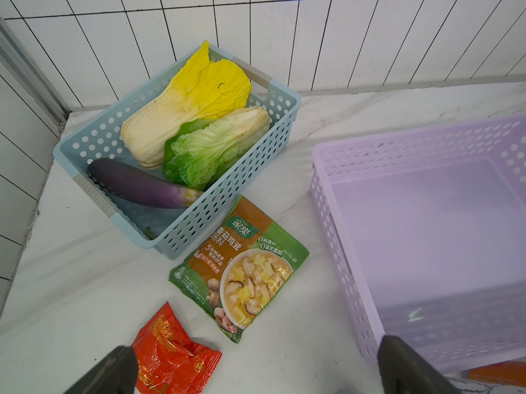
<question>Closer to the jaws, the green soup packet located at (241, 269) or is it the blue basket located at (221, 205)?</question>
<answer>the green soup packet</answer>
<question>How far left or right of the fingertips is the red packet located at (174, 369)?</question>
<answer>0.076 m to the left</answer>
<question>Let me know the depth of the red packet located at (174, 369).</question>
<answer>0.266 m</answer>
